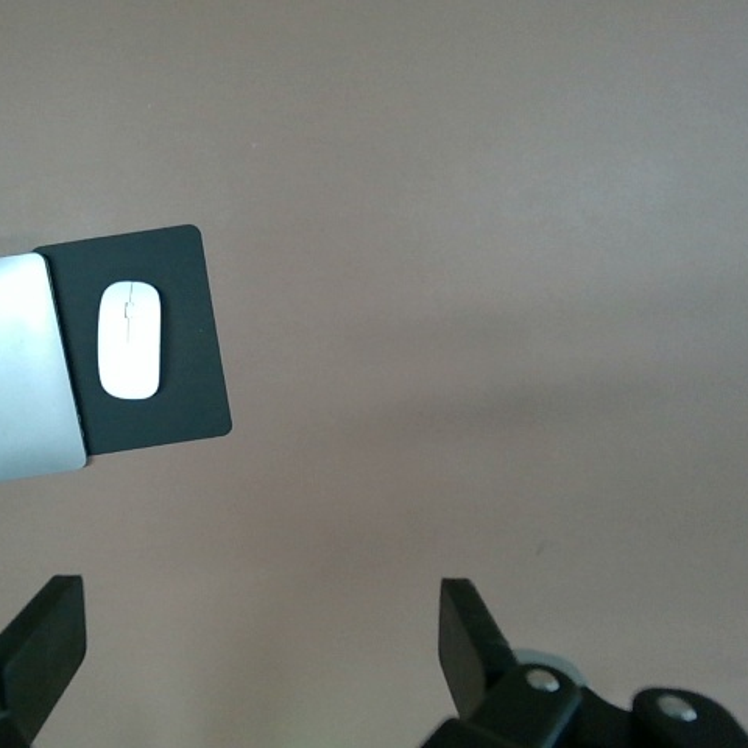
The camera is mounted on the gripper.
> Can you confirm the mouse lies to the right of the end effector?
no
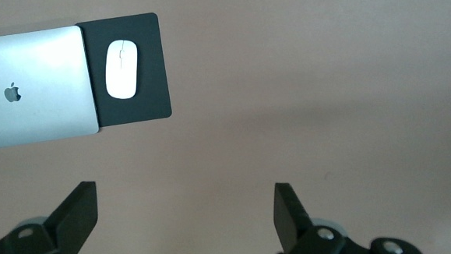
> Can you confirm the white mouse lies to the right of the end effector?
no
